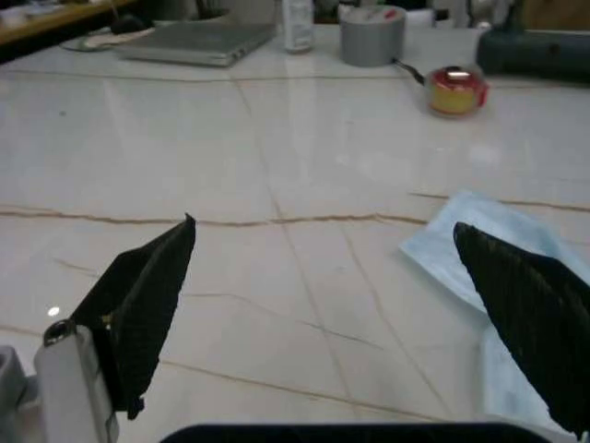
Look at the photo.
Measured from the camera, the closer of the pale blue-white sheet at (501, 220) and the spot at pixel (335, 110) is the pale blue-white sheet at (501, 220).
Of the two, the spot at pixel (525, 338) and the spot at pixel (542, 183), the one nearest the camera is the spot at pixel (525, 338).
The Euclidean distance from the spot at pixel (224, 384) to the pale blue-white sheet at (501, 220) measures two hundred nineteen millimetres.
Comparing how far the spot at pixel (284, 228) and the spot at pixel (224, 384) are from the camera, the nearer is the spot at pixel (224, 384).
